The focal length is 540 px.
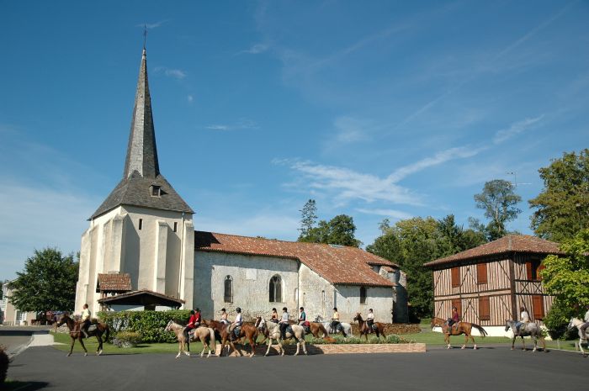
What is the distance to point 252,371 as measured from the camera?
16.3 m

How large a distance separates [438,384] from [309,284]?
33.2 metres

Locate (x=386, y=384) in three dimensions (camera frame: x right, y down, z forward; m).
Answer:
(2.39, 4.90, 13.89)

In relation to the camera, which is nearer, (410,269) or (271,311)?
(271,311)

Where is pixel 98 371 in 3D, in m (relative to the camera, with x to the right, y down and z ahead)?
(-5.77, 5.16, 15.74)

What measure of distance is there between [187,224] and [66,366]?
25421mm

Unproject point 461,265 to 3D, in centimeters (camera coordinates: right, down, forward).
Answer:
(1364, 570, 4378)

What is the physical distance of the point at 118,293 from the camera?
116ft

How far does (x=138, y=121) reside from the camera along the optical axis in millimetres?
44688

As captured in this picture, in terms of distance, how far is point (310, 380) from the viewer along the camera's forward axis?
14.4 m

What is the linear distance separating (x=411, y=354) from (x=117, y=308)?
55.7 feet

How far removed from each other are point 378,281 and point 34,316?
51.6m

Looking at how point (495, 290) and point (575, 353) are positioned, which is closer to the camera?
point (575, 353)

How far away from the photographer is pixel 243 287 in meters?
44.2

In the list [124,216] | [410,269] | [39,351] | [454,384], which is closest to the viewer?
[454,384]

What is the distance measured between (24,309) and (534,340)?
5373 cm

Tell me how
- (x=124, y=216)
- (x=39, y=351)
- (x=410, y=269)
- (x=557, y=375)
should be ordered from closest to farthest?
(x=557, y=375) < (x=39, y=351) < (x=124, y=216) < (x=410, y=269)

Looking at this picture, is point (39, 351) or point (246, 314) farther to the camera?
point (246, 314)

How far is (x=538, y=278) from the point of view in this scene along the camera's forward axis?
39.4 m

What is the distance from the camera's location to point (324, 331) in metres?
26.2

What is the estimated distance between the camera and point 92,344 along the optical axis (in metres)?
26.7

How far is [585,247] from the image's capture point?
25391 mm

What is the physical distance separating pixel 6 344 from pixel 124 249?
1166 centimetres
